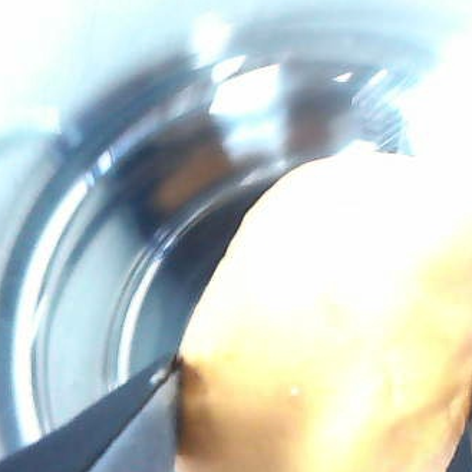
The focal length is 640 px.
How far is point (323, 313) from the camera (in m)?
0.11
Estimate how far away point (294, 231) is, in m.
0.12
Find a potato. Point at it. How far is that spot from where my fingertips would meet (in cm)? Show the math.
Where the fingertips would meet: pixel (325, 369), depth ≈ 13.4 cm
Potato: pixel (332, 347), depth ≈ 10.7 cm
Forward = object depth − fingertip depth = 10.7 − 13.4 = -2.7 cm
Right of the fingertips ≈ 0.1 cm
Down from the fingertips ≈ -0.9 cm
Total distance = √(forward² + right² + down²) = √((-2.7)² + 0.1² + (-0.9)²) = 2.8 cm
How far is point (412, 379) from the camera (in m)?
0.11
